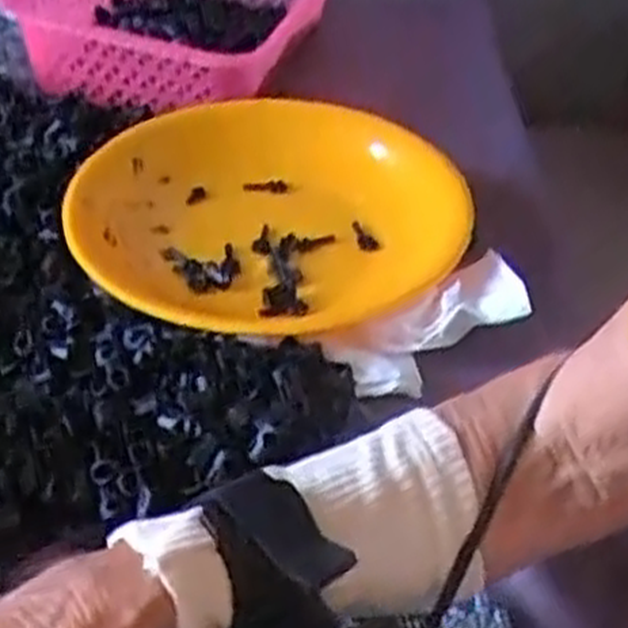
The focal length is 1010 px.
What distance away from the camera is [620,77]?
1.806 metres

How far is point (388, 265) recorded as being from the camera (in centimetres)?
64.0

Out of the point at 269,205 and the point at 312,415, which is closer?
the point at 312,415

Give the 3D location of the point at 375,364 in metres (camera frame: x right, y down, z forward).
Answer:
(0.033, 0.027, 0.552)

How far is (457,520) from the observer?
1.210ft

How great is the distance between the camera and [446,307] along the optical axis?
1.878 feet

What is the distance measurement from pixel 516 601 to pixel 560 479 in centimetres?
7.9

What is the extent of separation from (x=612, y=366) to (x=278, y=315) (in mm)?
261

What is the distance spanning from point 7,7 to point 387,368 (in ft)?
1.474

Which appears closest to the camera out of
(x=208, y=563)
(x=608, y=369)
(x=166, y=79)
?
(x=208, y=563)

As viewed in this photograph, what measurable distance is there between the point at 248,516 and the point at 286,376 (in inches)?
7.41

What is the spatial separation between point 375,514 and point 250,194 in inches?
15.17

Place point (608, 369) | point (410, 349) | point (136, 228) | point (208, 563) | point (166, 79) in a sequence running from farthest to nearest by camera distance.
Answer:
point (166, 79) → point (136, 228) → point (410, 349) → point (608, 369) → point (208, 563)

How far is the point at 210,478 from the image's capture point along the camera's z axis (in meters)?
0.467

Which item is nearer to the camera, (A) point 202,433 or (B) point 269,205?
(A) point 202,433

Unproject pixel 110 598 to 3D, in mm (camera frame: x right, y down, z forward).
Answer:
(-61, 86, 300)

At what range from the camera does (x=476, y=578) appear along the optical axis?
0.382 m

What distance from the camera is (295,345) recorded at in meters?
0.544

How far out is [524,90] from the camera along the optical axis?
174.2 cm

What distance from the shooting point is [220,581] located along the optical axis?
320 mm

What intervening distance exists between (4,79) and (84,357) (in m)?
0.354

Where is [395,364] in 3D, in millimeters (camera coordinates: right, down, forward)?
(44, 28, 555)

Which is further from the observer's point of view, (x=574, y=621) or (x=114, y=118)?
(x=114, y=118)
